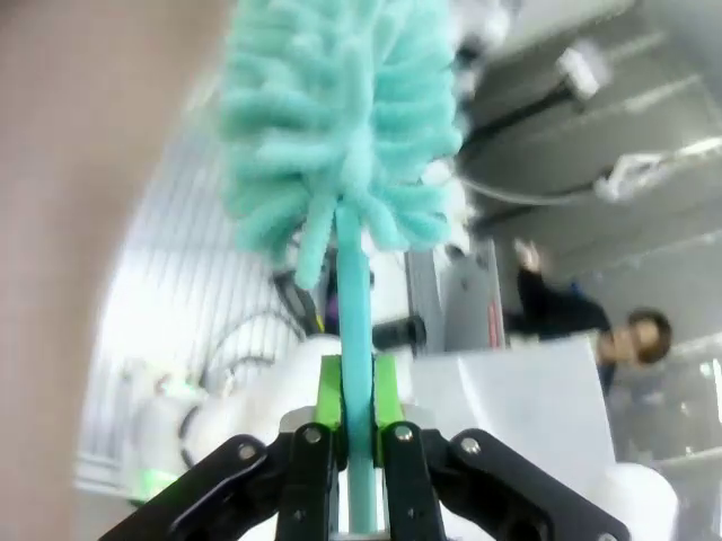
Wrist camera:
dist the teal duster at (340, 135) to the surface at (588, 232) in cm? 279.7
please estimate depth for the teal duster at (340, 135)
Measure in cm. 11.2
Give me the range from the camera to the surface at (487, 259). Measure in cm. 107.9
Is the distance from the camera to the surface at (161, 380) greater than the distance to the surface at (588, 232)? nope
Of the surface at (271, 459) and the surface at (587, 404), which sits deeper in the scene? surface at (587, 404)
